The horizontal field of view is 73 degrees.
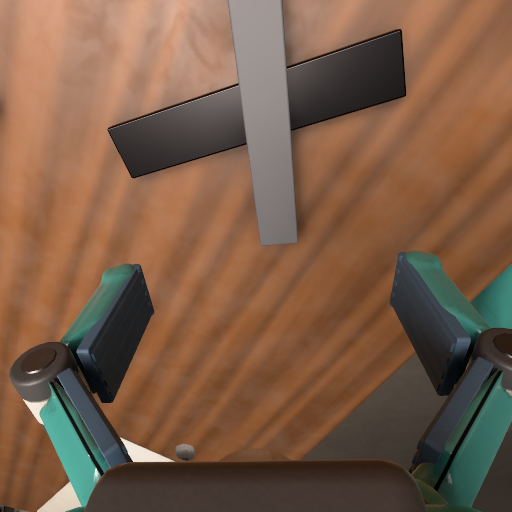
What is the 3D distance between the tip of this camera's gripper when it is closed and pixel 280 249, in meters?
0.253

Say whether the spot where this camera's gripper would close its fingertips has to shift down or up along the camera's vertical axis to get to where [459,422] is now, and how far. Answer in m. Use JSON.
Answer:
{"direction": "down", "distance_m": 0.024}

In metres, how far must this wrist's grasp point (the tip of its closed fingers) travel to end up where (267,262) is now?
0.261

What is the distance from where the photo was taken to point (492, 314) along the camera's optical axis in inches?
18.13

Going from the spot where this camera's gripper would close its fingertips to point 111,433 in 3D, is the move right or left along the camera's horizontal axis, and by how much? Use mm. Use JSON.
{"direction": "left", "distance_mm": 36}

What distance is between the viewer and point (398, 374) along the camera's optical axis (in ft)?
5.701

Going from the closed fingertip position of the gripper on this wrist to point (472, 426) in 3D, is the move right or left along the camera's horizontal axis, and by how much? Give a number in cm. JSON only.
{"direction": "right", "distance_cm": 3.9}

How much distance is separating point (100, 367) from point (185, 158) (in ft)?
0.842

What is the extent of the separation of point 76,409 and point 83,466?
1.2 cm

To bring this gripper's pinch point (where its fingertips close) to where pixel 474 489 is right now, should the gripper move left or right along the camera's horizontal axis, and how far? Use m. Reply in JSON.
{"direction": "right", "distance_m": 0.039}

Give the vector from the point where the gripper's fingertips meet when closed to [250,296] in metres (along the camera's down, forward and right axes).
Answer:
(0.040, 0.289, -0.012)

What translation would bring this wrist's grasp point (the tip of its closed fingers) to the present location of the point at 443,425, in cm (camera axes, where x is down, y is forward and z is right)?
(2.4, -6.5, 3.4)

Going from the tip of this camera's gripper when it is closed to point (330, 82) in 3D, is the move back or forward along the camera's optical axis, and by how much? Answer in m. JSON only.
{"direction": "forward", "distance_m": 0.148}

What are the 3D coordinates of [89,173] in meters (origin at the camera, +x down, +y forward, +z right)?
(-0.084, 0.350, -0.170)

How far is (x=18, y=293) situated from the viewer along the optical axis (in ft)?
1.447

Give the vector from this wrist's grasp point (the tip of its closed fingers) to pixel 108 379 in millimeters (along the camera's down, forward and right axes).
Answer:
(27, -32, -50)

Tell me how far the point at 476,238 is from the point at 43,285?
0.510 metres

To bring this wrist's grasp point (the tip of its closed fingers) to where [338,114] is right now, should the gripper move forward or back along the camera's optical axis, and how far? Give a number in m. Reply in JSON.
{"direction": "forward", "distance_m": 0.160}

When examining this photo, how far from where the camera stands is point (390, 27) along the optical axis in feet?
0.894

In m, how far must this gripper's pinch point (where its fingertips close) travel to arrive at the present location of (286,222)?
0.215
